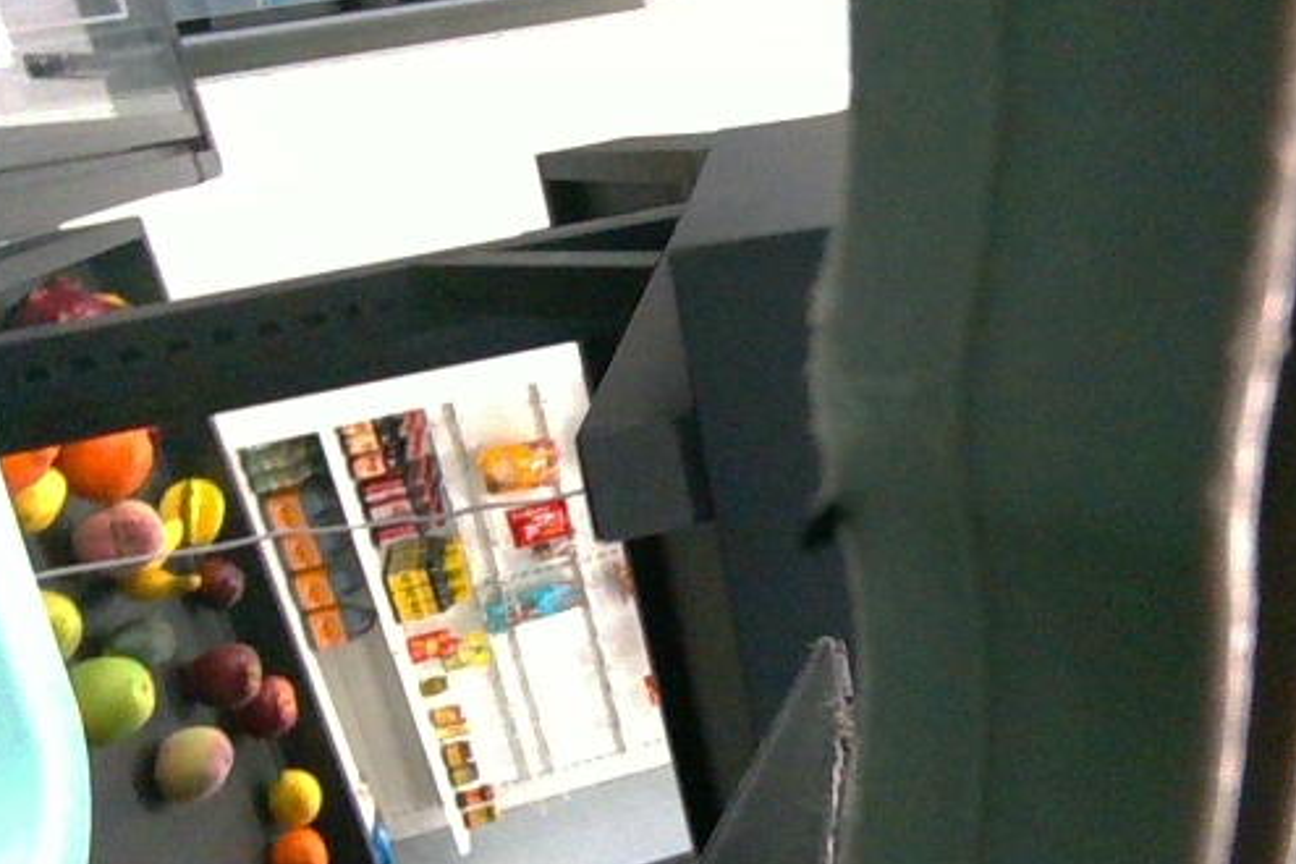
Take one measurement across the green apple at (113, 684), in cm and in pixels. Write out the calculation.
Real size ≈ 8.2 cm
Opposite edges: (105, 654), (127, 738)
Size in the image = sqrt((127 - 105)^2 + (738 - 654)^2) = 87 px
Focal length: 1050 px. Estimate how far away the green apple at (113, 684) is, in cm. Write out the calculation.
Distance from the camera = focal length * real size / size in the image = 1050 * 8.2 / 87 = 99.0 cm
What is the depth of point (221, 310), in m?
0.595
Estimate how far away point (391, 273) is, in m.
0.610
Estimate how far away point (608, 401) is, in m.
0.282
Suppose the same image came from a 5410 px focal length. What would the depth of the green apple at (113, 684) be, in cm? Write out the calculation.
Distance from the camera = focal length * real size / size in the image = 5410 * 8.2 / 87 = 509.9 cm
